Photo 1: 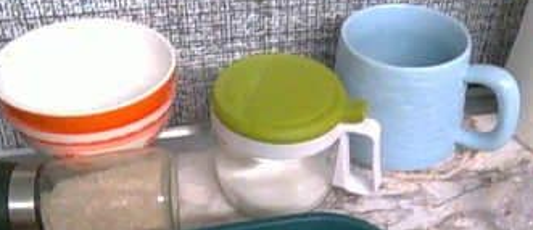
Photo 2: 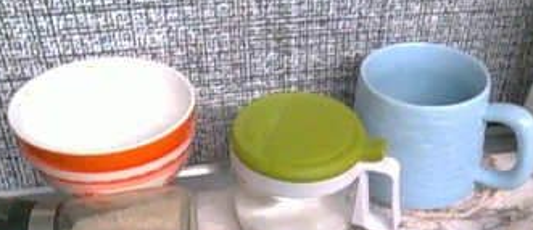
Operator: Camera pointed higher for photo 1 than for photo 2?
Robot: no
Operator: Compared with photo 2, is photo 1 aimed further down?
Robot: yes
